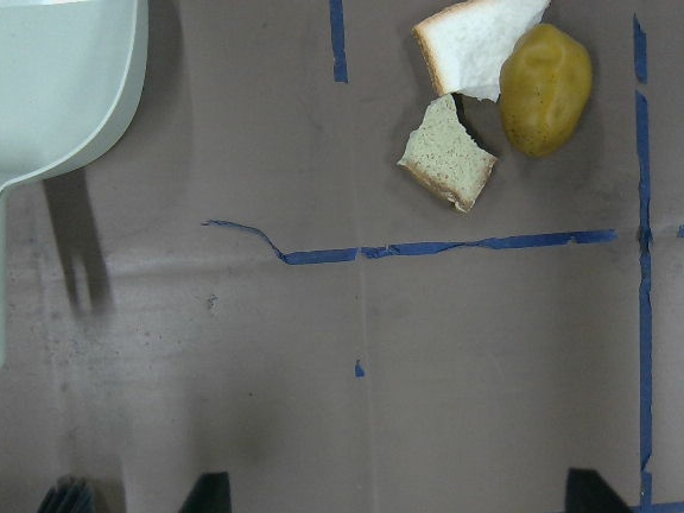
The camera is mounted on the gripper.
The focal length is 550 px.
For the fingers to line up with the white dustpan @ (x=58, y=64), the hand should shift 24.2 cm to the left.
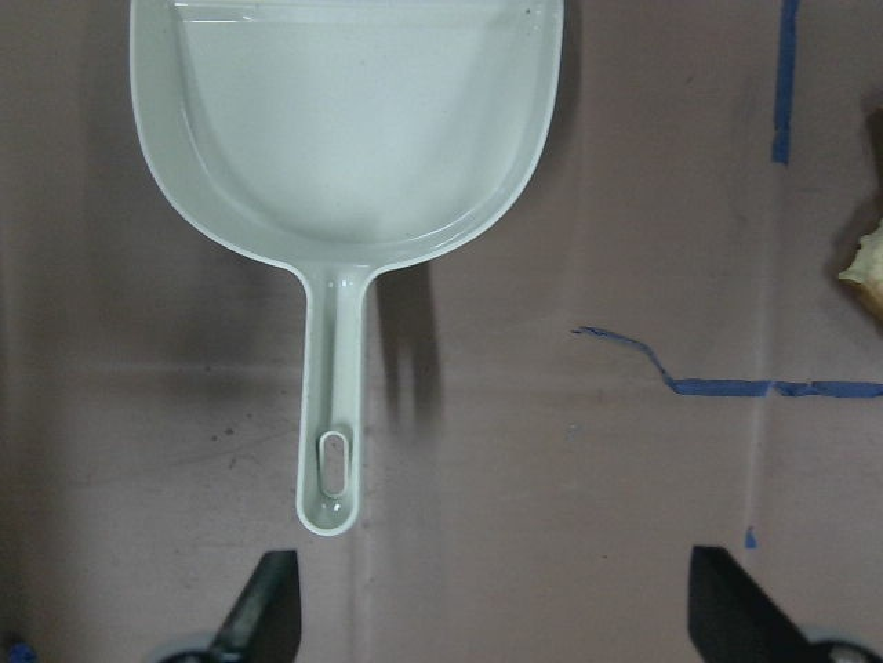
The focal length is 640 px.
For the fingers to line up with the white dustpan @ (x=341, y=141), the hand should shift 7.3 cm to the left.
